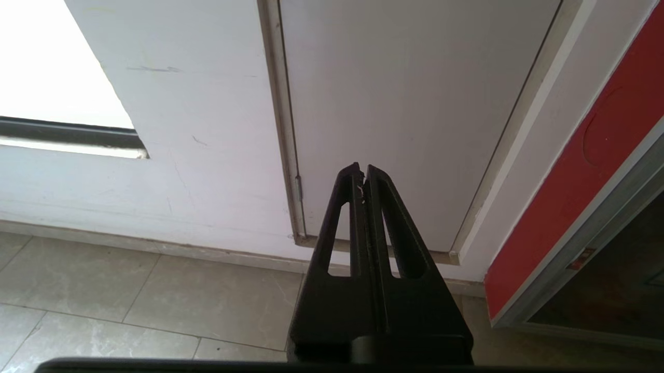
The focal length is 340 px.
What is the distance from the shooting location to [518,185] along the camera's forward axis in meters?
0.809

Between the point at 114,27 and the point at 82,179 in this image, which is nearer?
the point at 114,27

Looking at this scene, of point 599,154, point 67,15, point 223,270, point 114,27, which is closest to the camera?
point 599,154

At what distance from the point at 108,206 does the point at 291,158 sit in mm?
735

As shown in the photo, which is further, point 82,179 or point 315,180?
point 82,179

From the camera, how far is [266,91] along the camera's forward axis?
0.741 m

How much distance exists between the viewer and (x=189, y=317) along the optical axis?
1153mm

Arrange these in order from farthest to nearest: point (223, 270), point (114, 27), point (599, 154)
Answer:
1. point (223, 270)
2. point (114, 27)
3. point (599, 154)

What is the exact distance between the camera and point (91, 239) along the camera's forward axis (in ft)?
4.381

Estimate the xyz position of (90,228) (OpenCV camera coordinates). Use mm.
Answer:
(-945, 139, 1298)

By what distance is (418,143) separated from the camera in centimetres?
81.0

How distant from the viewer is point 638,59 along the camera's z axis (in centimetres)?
54.2

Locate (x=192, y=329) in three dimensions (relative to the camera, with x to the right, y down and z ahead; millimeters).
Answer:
(-474, 461, 1129)

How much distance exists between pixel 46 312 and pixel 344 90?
4.214 ft

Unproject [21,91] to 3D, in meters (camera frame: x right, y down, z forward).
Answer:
(-0.874, -0.283, 0.938)

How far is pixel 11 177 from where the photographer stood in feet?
3.726

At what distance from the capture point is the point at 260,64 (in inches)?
27.38

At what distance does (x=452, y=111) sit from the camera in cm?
73.5

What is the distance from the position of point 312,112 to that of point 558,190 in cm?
56.8

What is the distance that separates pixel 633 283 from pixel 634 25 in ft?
1.763

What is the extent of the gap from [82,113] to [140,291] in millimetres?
645

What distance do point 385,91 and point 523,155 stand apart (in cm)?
34.1

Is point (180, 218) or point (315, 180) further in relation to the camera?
point (180, 218)
